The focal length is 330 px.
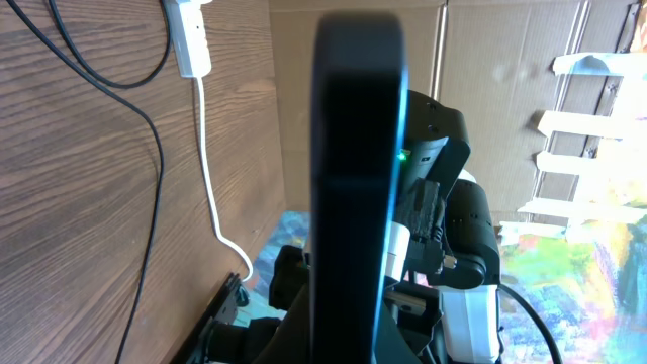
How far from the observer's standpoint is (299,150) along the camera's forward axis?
1.006 metres

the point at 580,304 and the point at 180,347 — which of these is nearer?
the point at 180,347

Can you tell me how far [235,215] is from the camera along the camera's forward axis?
713 millimetres

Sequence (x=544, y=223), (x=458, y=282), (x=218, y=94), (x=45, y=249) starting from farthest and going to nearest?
(x=544, y=223) > (x=218, y=94) > (x=45, y=249) > (x=458, y=282)

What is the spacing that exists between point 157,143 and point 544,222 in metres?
1.032

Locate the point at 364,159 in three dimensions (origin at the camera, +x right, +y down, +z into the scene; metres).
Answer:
(0.005, -0.003, 0.045)

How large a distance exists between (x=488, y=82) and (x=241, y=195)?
0.676 m

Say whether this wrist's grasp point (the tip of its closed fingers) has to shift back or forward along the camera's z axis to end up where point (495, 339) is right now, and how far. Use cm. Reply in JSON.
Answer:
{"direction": "forward", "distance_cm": 24.7}

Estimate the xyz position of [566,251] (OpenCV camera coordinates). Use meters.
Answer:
(0.736, 0.208, 0.987)

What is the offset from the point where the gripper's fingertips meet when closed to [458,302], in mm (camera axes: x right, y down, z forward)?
(128, 80, 214)

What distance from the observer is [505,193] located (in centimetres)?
94.5

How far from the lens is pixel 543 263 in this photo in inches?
39.95

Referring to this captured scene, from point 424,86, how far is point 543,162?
391mm

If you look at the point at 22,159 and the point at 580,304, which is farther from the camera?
the point at 580,304

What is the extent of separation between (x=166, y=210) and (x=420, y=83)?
684 mm

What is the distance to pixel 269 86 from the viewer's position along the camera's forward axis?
880 millimetres

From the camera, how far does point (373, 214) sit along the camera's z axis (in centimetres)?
4.8

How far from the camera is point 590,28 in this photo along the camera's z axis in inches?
29.51

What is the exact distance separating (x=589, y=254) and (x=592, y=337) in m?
0.331

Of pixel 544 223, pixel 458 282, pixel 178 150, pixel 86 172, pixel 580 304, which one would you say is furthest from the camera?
pixel 580 304

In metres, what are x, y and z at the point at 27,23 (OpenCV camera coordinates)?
(-0.262, -0.141, 0.288)

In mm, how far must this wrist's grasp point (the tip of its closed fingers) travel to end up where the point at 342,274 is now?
47

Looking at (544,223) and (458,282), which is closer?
(458,282)

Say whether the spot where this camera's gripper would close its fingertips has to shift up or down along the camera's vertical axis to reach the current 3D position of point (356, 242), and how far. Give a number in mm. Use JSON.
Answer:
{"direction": "up", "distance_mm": 25}

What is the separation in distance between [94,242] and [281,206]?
0.673 m

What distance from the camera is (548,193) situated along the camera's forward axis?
0.924 metres

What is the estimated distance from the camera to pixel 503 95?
0.839m
